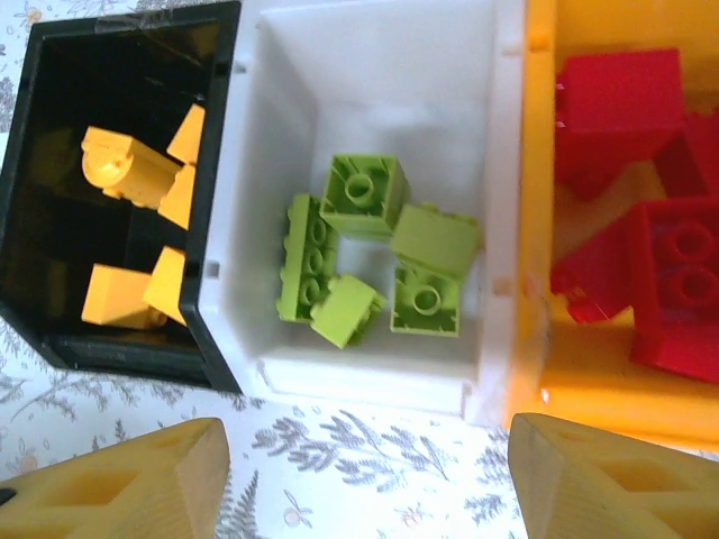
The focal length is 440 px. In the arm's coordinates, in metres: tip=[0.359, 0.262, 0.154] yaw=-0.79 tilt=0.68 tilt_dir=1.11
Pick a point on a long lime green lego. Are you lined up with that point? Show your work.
Long lime green lego: at (310, 241)
Spot straight below the gripper: (424, 397)
Error right in the image ≈ -0.056 m
Error up in the image ≈ 0.075 m
Image right, in the arm's axes = (cos(yaw), sin(yaw)) = (cos(-0.79), sin(-0.79)) = (0.704, -0.710)
Image up, in the arm's axes = (-sin(yaw), cos(yaw)) = (0.710, 0.704)
Move = error right × image right + error up × image up = -0.056 × (0.704, -0.710) + 0.075 × (0.710, 0.704) = (0.014, 0.093) m
Goal = tip + move = (0.359, 0.262) + (0.014, 0.093) = (0.373, 0.355) m
Length of the move = √(0.014² + 0.093²) = 0.094 m
Lined up (within 0.02 m)? 0.094 ≥ 0.02, so no
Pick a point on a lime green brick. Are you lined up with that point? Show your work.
Lime green brick: at (435, 241)
Spot straight below the gripper: (424, 397)
Error right in the image ≈ 0.010 m
Error up in the image ≈ 0.060 m
Image right, in the arm's axes = (cos(yaw), sin(yaw)) = (cos(-0.79), sin(-0.79)) = (0.704, -0.710)
Image up, in the arm's axes = (-sin(yaw), cos(yaw)) = (0.710, 0.704)
Move = error right × image right + error up × image up = 0.010 × (0.704, -0.710) + 0.060 × (0.710, 0.704) = (0.050, 0.035) m
Goal = tip + move = (0.359, 0.262) + (0.050, 0.035) = (0.409, 0.297) m
Length of the move = √(0.050² + 0.035²) = 0.061 m
Lined up (within 0.02 m)? 0.061 ≥ 0.02, so no
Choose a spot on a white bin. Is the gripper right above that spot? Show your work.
White bin: at (410, 79)
Spot straight below the gripper: (424, 397)
Error right in the image ≈ -0.001 m
Error up in the image ≈ 0.156 m
Image right, in the arm's axes = (cos(yaw), sin(yaw)) = (cos(-0.79), sin(-0.79)) = (0.704, -0.710)
Image up, in the arm's axes = (-sin(yaw), cos(yaw)) = (0.710, 0.704)
Move = error right × image right + error up × image up = -0.001 × (0.704, -0.710) + 0.156 × (0.710, 0.704) = (0.110, 0.111) m
Goal = tip + move = (0.359, 0.262) + (0.110, 0.111) = (0.469, 0.373) m
Length of the move = √(0.110² + 0.111²) = 0.156 m
Lined up (within 0.02 m)? 0.156 ≥ 0.02, so no
